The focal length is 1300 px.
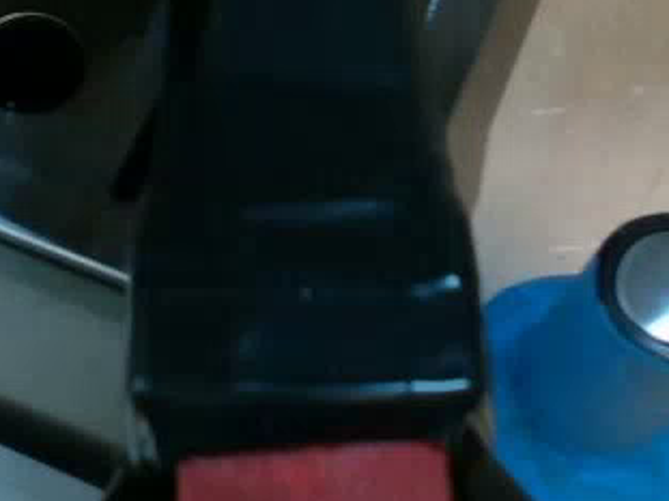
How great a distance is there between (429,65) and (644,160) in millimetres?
183

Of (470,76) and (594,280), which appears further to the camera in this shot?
(470,76)

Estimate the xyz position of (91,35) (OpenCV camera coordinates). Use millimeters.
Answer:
(-41, -36, 218)

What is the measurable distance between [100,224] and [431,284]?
0.390ft

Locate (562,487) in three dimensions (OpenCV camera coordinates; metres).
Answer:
(0.041, 0.042, 0.236)

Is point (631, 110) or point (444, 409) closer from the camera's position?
point (444, 409)

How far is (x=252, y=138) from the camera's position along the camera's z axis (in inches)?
3.88

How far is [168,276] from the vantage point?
0.091m

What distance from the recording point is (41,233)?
20.3cm

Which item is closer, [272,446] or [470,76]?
[272,446]

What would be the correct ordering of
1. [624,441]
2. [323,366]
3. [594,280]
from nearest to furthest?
[323,366] < [594,280] < [624,441]

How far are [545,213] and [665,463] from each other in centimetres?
6.0

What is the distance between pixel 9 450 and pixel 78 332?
2.1cm

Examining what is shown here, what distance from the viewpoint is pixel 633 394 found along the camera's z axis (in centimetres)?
20.4

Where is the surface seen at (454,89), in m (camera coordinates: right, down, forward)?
(0.020, -0.027, 0.224)

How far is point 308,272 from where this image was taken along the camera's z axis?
0.093 meters

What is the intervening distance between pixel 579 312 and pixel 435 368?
11.7 centimetres

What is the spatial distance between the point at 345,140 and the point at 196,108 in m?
0.012

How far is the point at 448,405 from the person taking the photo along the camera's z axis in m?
0.091

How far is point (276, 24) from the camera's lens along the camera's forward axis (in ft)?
0.344

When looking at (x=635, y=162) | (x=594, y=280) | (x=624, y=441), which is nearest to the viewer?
(x=594, y=280)

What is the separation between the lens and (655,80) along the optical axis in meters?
0.289

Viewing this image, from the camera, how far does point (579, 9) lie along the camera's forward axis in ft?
0.968
